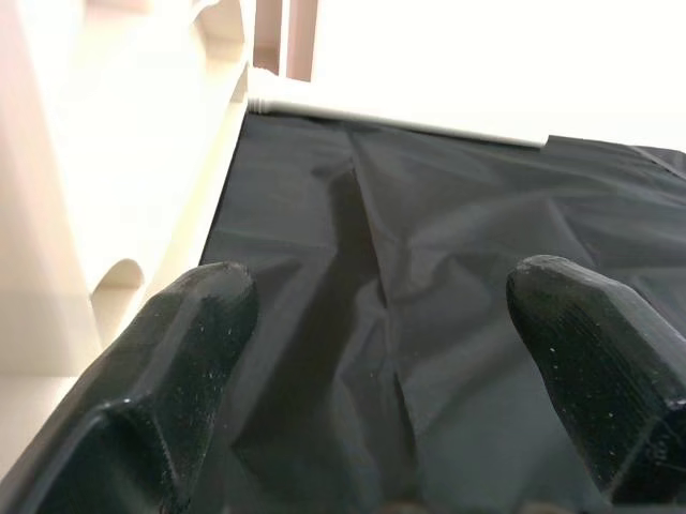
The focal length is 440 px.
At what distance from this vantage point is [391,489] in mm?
177

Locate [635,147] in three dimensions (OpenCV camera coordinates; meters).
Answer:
(0.456, -0.183, 0.687)

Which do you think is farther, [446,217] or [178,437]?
[446,217]

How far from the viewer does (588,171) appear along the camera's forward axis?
56.7cm

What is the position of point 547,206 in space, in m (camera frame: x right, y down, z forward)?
(0.207, -0.058, 0.452)

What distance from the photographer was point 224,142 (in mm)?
360

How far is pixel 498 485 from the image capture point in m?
0.185

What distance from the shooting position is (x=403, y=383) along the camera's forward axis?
22.4 centimetres

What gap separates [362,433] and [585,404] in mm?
140

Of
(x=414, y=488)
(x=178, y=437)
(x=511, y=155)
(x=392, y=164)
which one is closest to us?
(x=178, y=437)

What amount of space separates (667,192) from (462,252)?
40.0 centimetres

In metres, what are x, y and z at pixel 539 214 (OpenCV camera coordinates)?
(0.190, -0.047, 0.431)

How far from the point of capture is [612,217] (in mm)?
459

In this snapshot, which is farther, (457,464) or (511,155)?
(511,155)

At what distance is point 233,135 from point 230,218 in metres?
0.095

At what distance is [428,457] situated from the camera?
190 mm

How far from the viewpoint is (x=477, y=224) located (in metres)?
0.387

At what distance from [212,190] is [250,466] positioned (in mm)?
191

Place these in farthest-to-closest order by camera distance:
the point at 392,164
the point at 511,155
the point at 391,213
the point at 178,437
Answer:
the point at 511,155, the point at 392,164, the point at 391,213, the point at 178,437

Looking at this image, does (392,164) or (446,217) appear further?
(392,164)

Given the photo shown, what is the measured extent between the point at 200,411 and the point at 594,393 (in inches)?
2.51

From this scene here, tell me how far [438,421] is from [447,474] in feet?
0.087

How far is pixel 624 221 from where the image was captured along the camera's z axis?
1.499 feet
